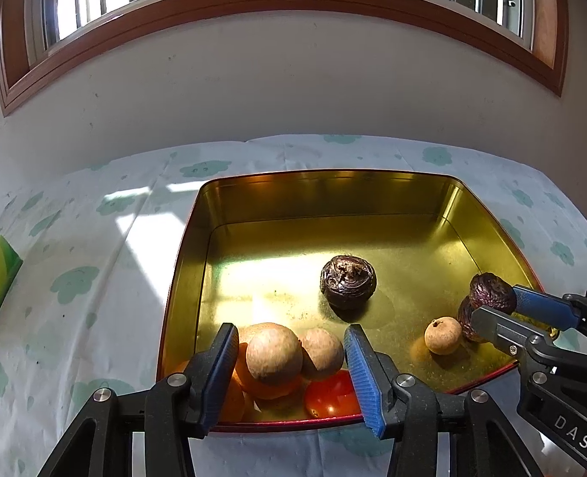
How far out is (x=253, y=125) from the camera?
0.483 metres

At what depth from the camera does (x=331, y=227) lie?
0.231 metres

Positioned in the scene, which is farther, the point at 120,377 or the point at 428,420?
the point at 120,377

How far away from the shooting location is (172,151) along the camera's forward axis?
0.363 meters

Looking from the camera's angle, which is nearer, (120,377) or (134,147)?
(120,377)

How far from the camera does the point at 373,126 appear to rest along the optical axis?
492mm

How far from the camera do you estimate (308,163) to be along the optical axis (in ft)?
1.054

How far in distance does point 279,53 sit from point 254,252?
39.8cm

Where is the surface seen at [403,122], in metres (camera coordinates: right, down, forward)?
(0.232, -0.250, 0.484)

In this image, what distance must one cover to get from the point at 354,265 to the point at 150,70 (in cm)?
52.3

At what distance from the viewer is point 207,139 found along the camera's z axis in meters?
0.492

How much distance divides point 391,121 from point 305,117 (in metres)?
0.181

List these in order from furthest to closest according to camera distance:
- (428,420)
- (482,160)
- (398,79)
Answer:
1. (398,79)
2. (482,160)
3. (428,420)

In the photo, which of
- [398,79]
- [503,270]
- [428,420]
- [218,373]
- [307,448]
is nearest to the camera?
[428,420]

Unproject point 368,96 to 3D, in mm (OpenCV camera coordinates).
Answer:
(148, -283, 452)

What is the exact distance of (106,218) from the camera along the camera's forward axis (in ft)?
0.831

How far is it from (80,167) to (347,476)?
0.755 metres

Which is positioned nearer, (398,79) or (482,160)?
(482,160)

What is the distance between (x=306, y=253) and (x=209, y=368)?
141mm

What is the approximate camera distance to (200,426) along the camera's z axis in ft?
0.187

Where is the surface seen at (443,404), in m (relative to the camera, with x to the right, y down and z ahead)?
(0.049, 0.052, 0.062)

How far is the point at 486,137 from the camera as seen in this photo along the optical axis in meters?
0.490

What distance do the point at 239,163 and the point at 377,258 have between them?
0.710 feet
